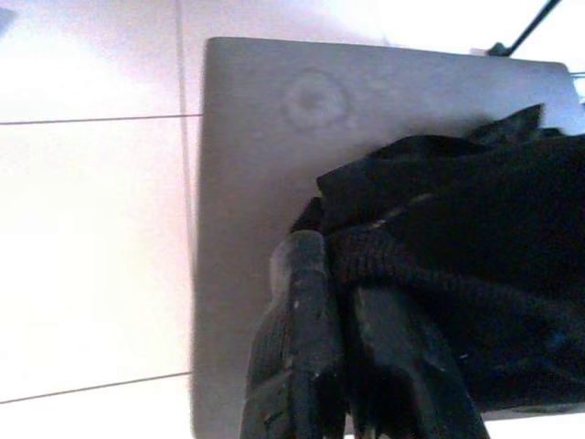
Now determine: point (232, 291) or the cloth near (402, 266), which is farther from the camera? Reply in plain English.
Between point (232, 291) and the cloth near (402, 266), the more distant from the lens is point (232, 291).
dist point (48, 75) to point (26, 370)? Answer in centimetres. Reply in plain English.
The vector from point (48, 75) to point (26, 370) has a length of 63.9 cm.
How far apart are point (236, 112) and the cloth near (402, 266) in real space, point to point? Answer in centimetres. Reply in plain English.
The cloth near (402, 266) lies at a distance from point (236, 112) of about 42.0 cm.
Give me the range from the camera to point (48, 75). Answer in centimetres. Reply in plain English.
Relative to the camera, point (48, 75) sits at a depth of 85.4 cm.
